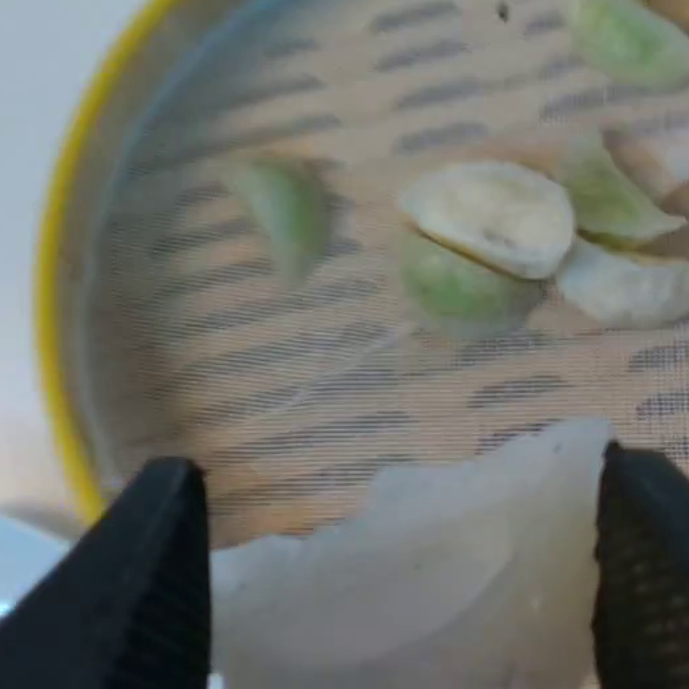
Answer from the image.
Question: In a mirrored copy of the camera image, which side of the pale green dumpling seen at (x=632, y=43) would the whitish dumpling seen at (x=485, y=206) appear on: right or left?
Answer: right

Question: In a list sorted by decreasing x-coordinate, would an object exactly at the image centre come after or before the whitish dumpling seen at (x=485, y=206)?
Answer: after

